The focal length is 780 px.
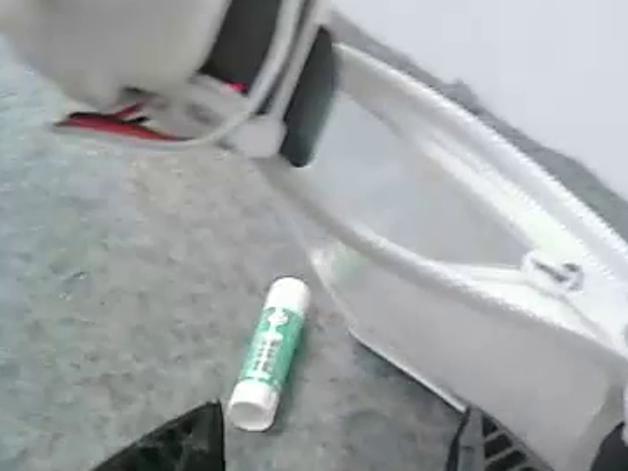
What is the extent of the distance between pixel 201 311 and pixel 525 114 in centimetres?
36.3

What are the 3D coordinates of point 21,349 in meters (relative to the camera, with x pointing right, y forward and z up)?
(-0.133, 0.355, -0.052)

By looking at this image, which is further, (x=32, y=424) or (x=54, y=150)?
(x=54, y=150)

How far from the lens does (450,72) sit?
687 millimetres

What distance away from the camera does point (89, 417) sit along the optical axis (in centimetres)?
33.0

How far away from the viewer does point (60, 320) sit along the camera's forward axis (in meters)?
0.374

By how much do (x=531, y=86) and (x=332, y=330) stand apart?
335mm

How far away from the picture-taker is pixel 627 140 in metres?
0.593

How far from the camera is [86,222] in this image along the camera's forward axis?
432 millimetres

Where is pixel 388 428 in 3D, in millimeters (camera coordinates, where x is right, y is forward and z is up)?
(34, 358, -88)

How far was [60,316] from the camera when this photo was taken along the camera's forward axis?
0.375 m

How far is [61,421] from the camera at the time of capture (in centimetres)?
32.6

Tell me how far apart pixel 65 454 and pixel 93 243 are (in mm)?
137

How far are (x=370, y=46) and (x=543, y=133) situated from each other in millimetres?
183

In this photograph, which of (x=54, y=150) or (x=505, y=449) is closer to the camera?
(x=505, y=449)

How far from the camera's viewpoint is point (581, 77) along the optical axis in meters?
0.609
